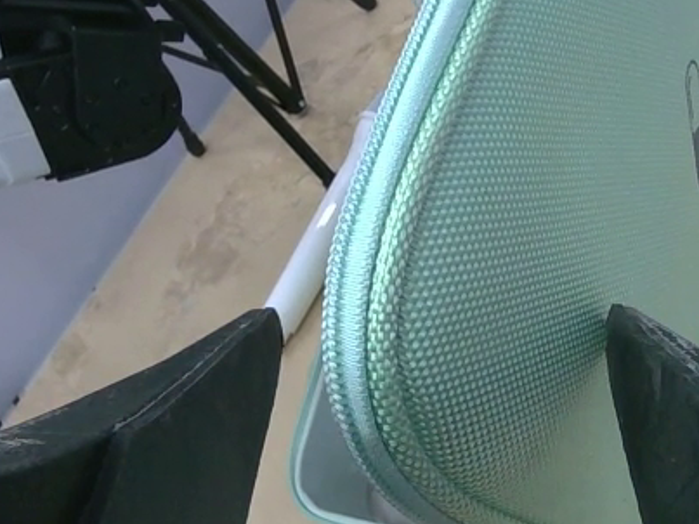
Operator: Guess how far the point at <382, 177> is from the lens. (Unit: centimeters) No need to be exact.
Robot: 11
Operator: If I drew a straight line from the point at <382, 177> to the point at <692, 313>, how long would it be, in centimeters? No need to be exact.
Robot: 13
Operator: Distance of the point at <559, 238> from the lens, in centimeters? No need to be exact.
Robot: 13
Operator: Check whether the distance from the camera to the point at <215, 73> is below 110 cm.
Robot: Yep.
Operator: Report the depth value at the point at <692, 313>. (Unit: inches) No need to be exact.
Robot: 8
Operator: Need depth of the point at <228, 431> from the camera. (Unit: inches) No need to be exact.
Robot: 5
